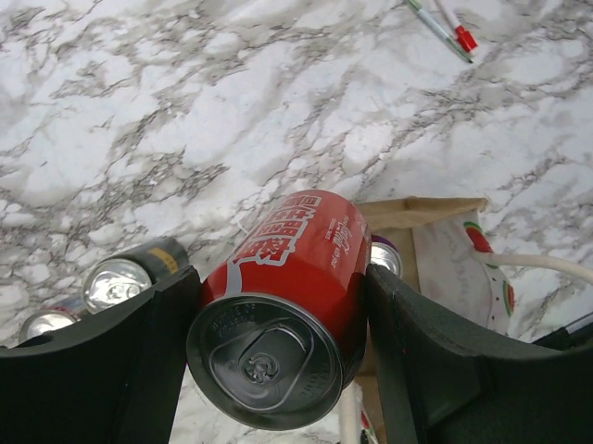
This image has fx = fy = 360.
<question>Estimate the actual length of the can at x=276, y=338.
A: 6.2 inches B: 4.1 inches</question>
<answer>B</answer>
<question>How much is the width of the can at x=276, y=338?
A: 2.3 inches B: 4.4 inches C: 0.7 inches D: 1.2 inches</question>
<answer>A</answer>
